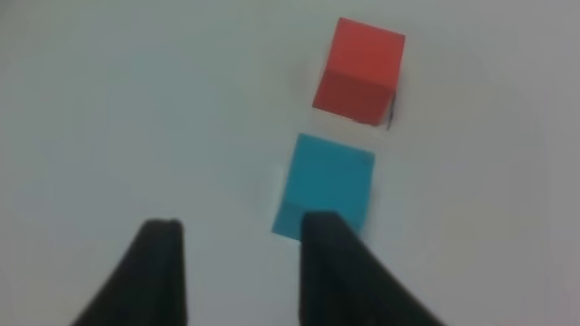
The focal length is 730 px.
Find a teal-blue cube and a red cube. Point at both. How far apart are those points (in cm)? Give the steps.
Teal-blue cube: at (324, 187), depth ~ 36.2 cm
Red cube: at (360, 69), depth ~ 40.9 cm
Offset in the image plane ~ 6.5 cm
Depth offset = 40.9 - 36.2 = 4.7 cm
Straight-line distance = sqrt(offset in the image plane**2 + depth offset**2) = sqrt(6.5**2 + 4.7**2) = 8.0 cm
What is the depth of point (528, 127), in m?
0.44
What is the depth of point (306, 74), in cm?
44.8
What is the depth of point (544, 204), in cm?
40.3
